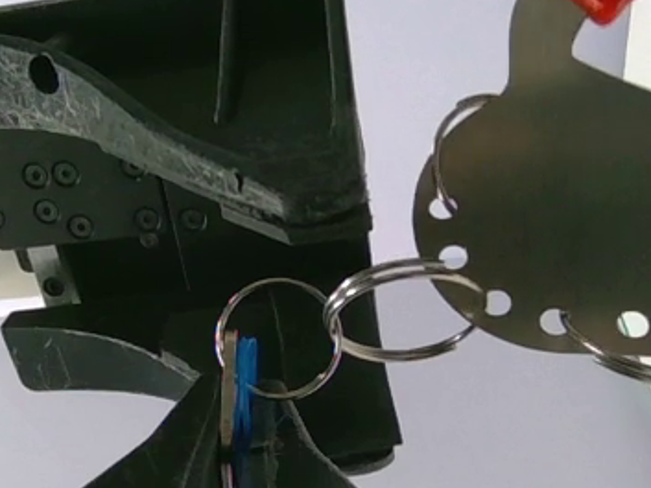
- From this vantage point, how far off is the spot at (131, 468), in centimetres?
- Around 9 centimetres.
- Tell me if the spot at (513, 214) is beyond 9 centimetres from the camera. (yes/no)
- Yes
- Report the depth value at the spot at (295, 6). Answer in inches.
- 7 inches or so.
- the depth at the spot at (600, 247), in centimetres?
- Approximately 15 centimetres.
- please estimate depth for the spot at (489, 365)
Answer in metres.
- 0.89 metres from the camera.
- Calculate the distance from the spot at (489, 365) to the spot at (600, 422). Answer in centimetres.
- The distance is about 13 centimetres.
